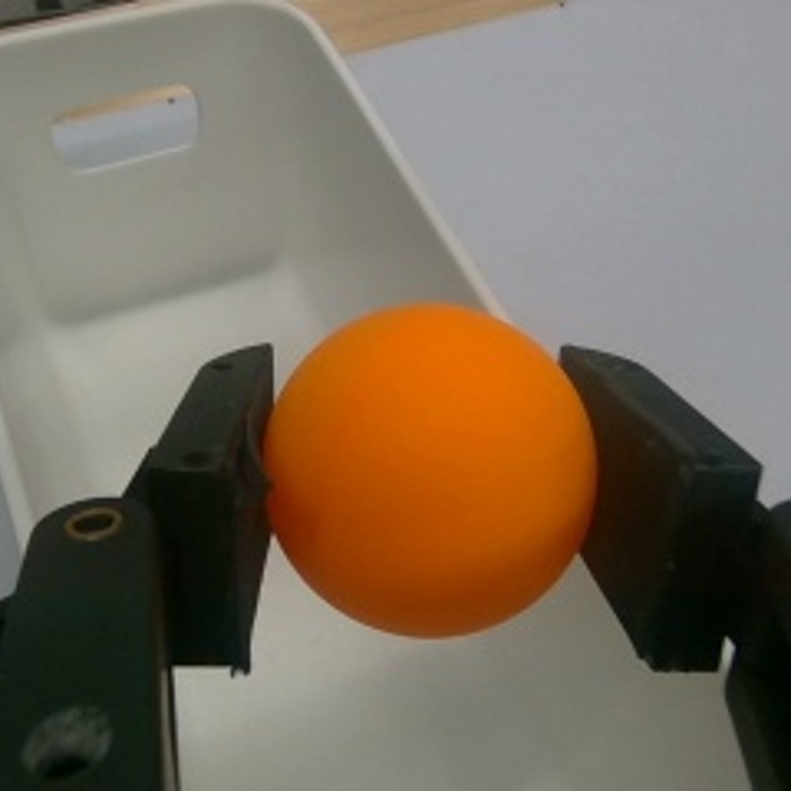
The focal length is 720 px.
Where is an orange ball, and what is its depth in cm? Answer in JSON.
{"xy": [426, 433], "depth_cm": 8.3}
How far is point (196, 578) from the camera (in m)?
0.079
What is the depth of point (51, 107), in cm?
19.0
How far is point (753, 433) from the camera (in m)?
0.244
